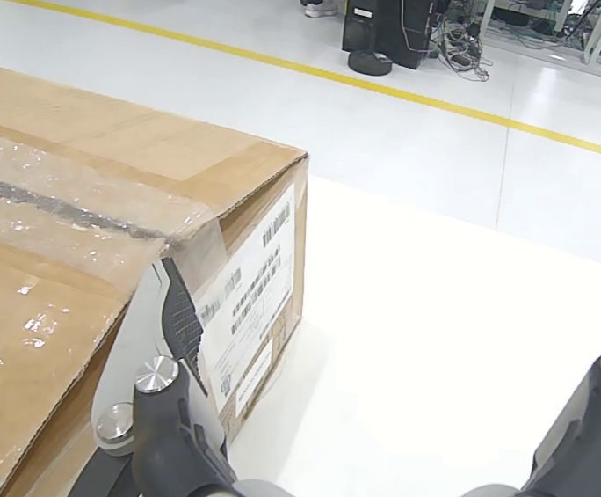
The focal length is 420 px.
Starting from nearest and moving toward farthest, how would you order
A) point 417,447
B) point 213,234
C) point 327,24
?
1. point 213,234
2. point 417,447
3. point 327,24

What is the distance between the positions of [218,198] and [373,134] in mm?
1631

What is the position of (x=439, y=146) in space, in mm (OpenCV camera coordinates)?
(573, -404, 1706)

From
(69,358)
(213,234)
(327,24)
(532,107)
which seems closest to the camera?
(69,358)

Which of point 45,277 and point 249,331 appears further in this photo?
point 249,331

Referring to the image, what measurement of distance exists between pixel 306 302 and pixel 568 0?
3616 mm

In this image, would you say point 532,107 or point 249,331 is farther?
point 532,107

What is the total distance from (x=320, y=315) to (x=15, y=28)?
274.7cm

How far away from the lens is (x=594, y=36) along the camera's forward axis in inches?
100.05

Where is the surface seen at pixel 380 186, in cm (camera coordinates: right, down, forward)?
(27.8, -19.9, 149.8)

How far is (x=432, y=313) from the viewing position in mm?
382

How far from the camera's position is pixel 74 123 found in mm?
267

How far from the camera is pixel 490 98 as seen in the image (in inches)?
80.74

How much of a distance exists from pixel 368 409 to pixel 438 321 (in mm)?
102

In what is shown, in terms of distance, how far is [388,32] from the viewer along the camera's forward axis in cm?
219.3

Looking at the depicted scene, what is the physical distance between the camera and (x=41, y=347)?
0.156m

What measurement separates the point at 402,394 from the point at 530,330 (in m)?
0.137

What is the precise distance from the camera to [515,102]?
2022 millimetres

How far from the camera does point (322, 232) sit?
45.5 cm

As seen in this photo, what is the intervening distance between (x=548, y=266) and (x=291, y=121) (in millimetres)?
1496

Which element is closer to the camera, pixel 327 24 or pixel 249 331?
pixel 249 331

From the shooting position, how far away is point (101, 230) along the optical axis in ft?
0.601

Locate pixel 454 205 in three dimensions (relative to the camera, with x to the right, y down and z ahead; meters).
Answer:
(0.534, -0.131, 1.440)
